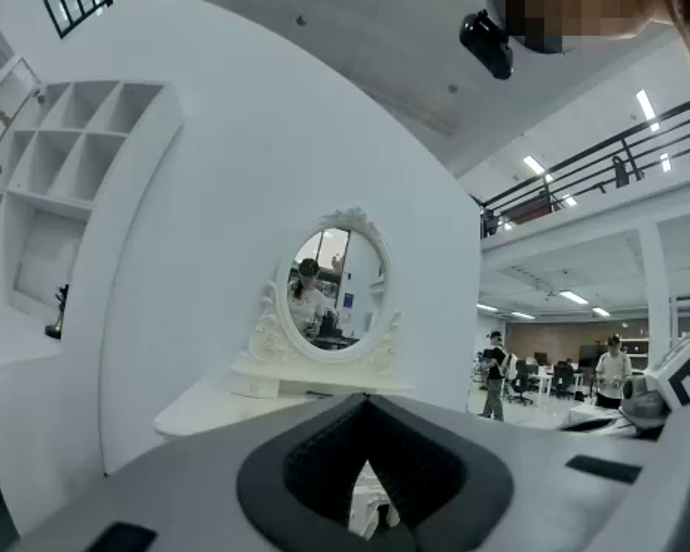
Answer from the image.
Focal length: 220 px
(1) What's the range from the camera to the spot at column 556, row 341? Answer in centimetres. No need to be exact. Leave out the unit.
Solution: 478
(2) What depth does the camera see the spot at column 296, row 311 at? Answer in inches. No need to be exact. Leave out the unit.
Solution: 37
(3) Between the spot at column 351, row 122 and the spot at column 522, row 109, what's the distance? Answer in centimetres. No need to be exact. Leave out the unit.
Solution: 441
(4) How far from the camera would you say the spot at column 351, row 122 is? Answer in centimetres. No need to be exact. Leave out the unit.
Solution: 121
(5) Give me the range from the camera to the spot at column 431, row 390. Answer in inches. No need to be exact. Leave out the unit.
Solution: 41
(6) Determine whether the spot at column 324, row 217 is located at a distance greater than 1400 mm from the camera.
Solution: no
